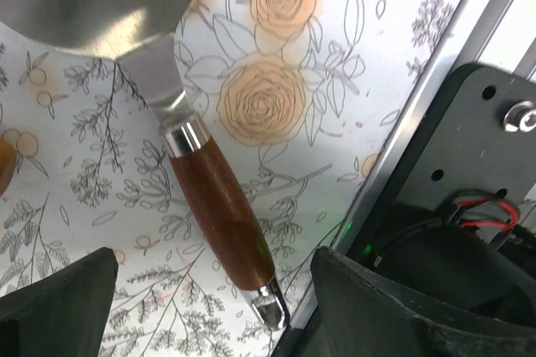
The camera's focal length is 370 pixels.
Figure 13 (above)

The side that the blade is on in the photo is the left.
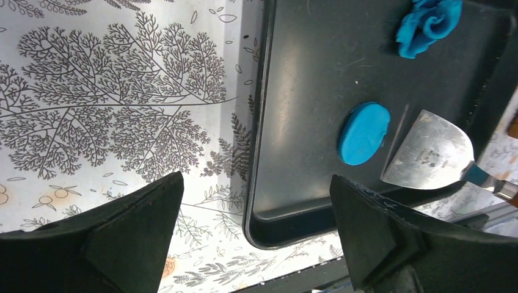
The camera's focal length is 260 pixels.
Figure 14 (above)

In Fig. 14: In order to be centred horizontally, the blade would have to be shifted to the left.
